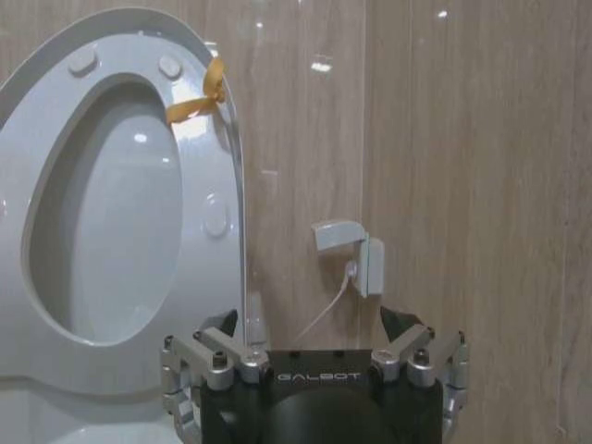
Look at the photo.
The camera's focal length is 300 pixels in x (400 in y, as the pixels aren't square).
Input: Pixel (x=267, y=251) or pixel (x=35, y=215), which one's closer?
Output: pixel (x=35, y=215)
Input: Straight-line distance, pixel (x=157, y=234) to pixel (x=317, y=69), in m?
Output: 0.494 metres
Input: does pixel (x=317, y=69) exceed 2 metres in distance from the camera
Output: nope
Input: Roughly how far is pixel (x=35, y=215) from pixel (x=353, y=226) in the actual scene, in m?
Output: 0.540 metres
